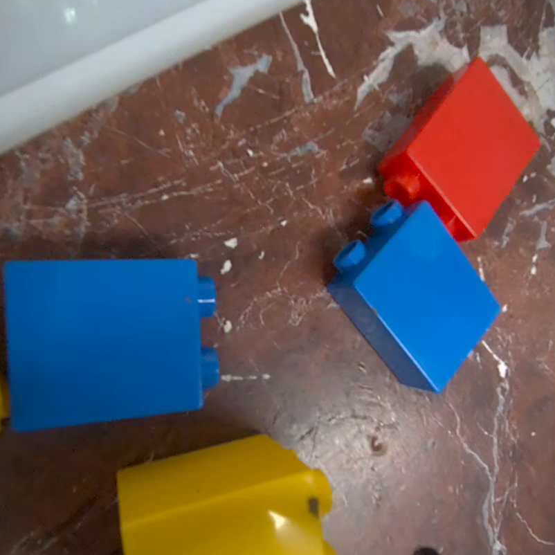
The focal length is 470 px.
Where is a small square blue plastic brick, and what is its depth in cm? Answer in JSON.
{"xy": [108, 356], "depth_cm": 9.8}
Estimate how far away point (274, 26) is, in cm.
12.8
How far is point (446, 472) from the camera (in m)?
0.146
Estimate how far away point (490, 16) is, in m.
0.154
